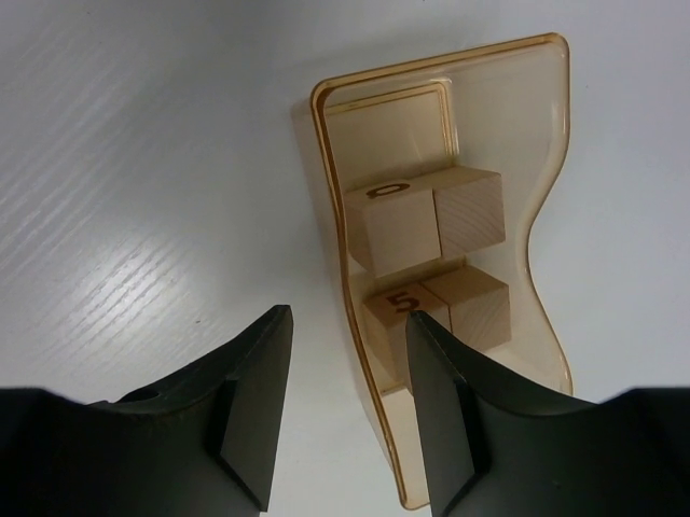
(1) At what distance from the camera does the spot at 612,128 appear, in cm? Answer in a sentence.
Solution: The spot at 612,128 is at a depth of 21.1 centimeters.
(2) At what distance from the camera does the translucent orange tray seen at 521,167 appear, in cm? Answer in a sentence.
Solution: The translucent orange tray seen at 521,167 is at a depth of 20.1 centimeters.
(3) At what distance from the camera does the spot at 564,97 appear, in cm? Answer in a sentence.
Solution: The spot at 564,97 is at a depth of 19.7 centimeters.
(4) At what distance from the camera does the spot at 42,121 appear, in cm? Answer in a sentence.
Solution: The spot at 42,121 is at a depth of 14.3 centimeters.
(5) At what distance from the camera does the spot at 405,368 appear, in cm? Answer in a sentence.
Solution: The spot at 405,368 is at a depth of 18.1 centimeters.
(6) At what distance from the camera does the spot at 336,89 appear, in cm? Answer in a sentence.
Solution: The spot at 336,89 is at a depth of 16.7 centimeters.
